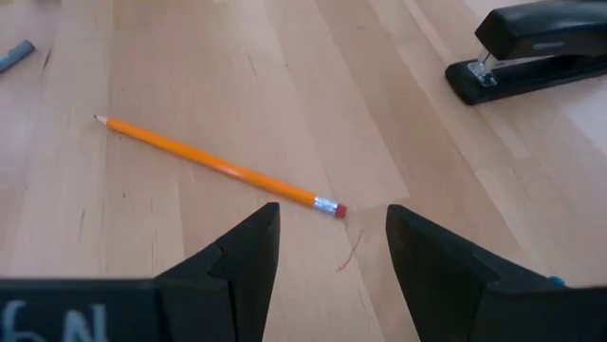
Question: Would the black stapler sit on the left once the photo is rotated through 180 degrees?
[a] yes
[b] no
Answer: [a]

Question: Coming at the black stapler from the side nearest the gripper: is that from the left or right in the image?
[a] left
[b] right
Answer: [a]

